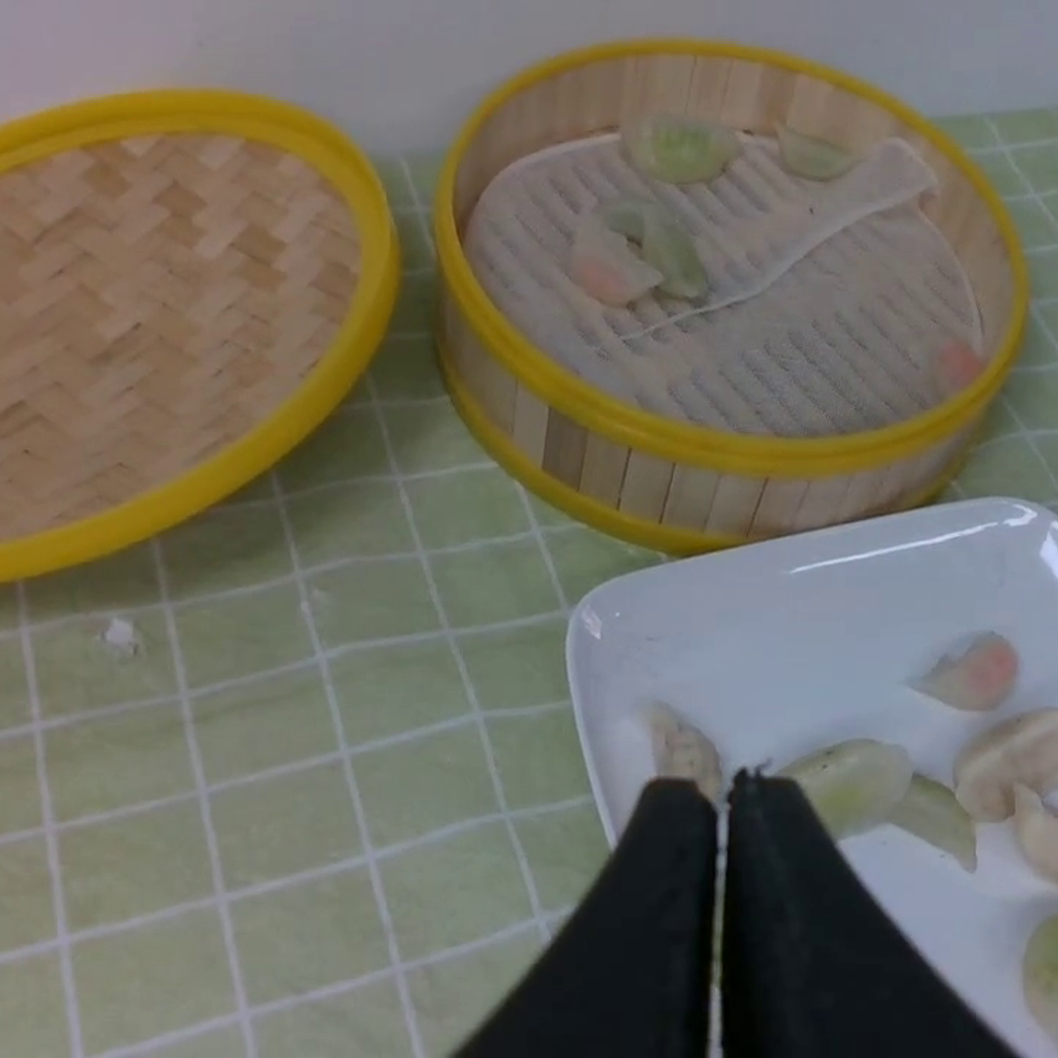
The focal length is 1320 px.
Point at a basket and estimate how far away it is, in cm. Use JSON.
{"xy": [688, 487], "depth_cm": 51.3}
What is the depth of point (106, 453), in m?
0.485
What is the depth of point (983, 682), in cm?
51.9
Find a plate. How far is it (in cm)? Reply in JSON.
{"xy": [781, 634], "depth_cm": 52.3}
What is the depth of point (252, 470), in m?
0.447
